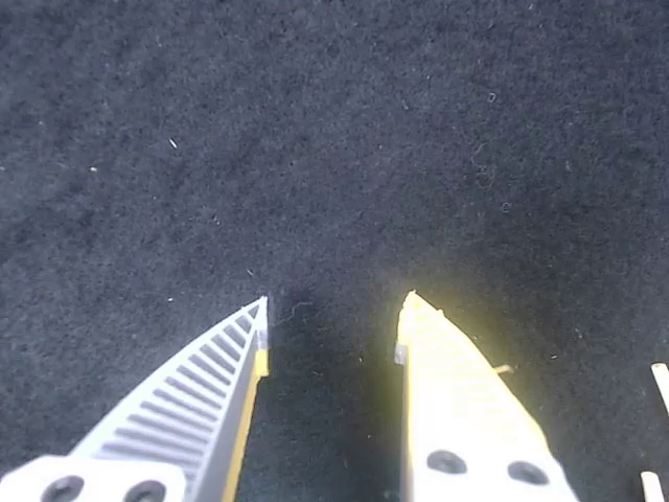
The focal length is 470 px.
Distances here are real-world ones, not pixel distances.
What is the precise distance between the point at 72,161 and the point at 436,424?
112mm

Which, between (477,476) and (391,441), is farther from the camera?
(391,441)

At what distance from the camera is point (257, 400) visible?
0.439 ft

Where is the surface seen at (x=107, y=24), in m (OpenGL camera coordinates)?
(-0.058, 0.059, -0.128)

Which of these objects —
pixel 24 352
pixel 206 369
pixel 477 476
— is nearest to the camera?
pixel 477 476

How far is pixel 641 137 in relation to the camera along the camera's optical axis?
0.143m

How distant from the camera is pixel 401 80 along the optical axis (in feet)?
0.446

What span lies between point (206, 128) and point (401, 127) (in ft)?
0.180

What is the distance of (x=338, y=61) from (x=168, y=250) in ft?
0.232

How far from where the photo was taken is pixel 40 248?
0.420ft

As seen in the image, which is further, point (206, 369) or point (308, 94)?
point (308, 94)

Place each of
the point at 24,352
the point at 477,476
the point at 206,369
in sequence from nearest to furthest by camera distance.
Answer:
the point at 477,476 < the point at 206,369 < the point at 24,352

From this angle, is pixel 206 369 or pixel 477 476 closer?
pixel 477 476

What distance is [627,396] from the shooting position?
0.478 feet

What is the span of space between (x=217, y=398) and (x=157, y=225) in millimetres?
60

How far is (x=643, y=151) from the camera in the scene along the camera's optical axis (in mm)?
143

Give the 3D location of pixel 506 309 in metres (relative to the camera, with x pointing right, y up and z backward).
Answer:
(0.054, -0.019, -0.141)

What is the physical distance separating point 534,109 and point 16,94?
144 mm

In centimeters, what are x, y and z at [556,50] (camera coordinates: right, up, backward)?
(6.8, 5.7, -14.0)

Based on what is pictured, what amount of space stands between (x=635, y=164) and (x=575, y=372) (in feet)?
0.213

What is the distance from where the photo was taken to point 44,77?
127 millimetres

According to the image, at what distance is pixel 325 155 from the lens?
134 mm

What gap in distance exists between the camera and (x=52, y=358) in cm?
12.9
